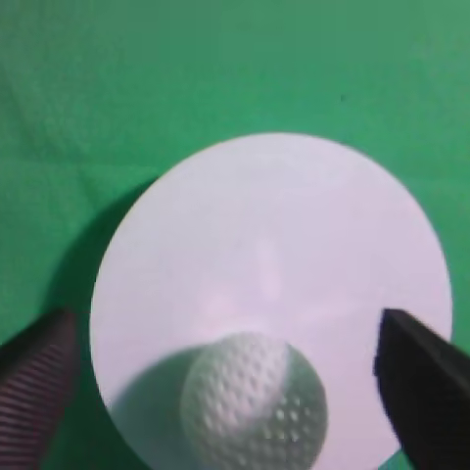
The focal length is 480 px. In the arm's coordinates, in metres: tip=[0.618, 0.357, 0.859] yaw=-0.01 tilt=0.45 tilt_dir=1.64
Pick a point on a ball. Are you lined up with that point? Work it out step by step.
Ball: at (254, 403)
Where the gripper would land: (233, 321)
Gap right in the image ≈ 0.006 m
Gap up in the image ≈ -0.016 m
Image right, in the arm's axes = (cos(yaw), sin(yaw)) = (cos(-0.01), sin(-0.01)) = (1.000, -0.010)
Image up, in the arm's axes = (-sin(yaw), cos(yaw)) = (0.010, 1.000)
Move = gap right × image right + gap up × image up = 0.006 × (1.000, -0.010) + (-0.016) × (0.010, 1.000) = (0.006, -0.016) m
Goal = tip + move = (0.618, 0.357) + (0.006, -0.016) = (0.624, 0.341) m
Length of the move = √(0.006² + (-0.016)²) = 0.017 m
Lined up (within 0.02 m)? 0.017 < 0.02, so yes
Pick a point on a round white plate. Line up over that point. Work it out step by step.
Round white plate: at (280, 246)
Where the gripper would land: (233, 321)
Gap right in the image ≈ 0.017 m
Gap up in the image ≈ 0.026 m
Image right, in the arm's axes = (cos(yaw), sin(yaw)) = (cos(-0.01), sin(-0.01)) = (1.000, -0.010)
Image up, in the arm's axes = (-sin(yaw), cos(yaw)) = (0.010, 1.000)
Move = gap right × image right + gap up × image up = 0.017 × (1.000, -0.010) + 0.026 × (0.010, 1.000) = (0.017, 0.026) m
Goal = tip + move = (0.618, 0.357) + (0.017, 0.026) = (0.635, 0.383) m
Length of the move = √(0.017² + 0.026²) = 0.031 m
Lined up already (within 0.02 m)? 0.031 ≥ 0.02, so no
